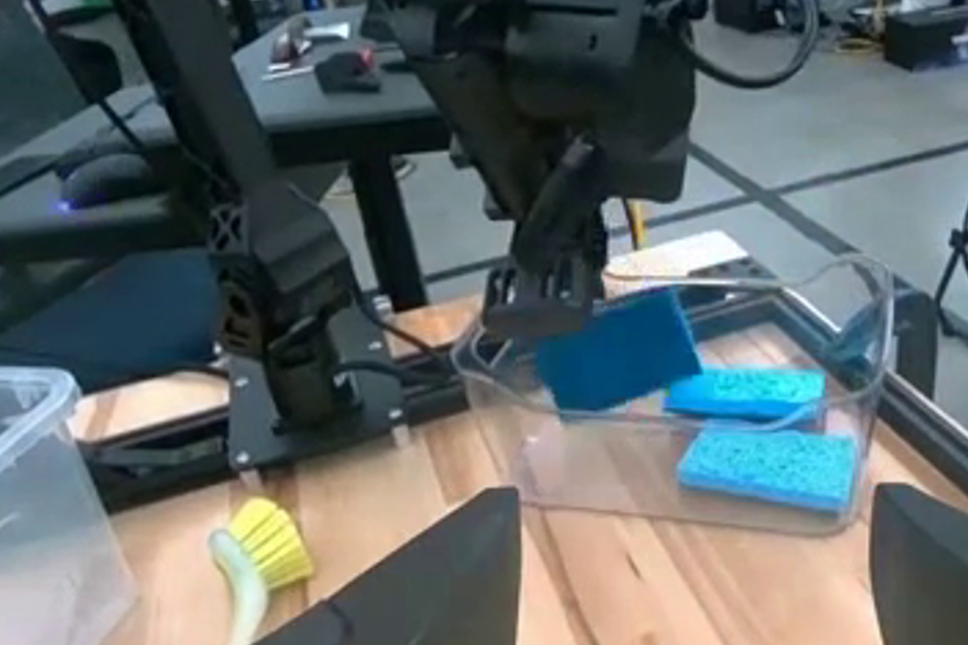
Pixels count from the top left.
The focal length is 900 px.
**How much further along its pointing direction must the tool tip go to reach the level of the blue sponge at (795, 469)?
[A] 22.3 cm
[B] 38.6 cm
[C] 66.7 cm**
B

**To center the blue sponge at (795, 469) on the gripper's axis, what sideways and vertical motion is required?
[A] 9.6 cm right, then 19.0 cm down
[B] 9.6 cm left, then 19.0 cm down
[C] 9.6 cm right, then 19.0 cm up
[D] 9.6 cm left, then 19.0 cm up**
A

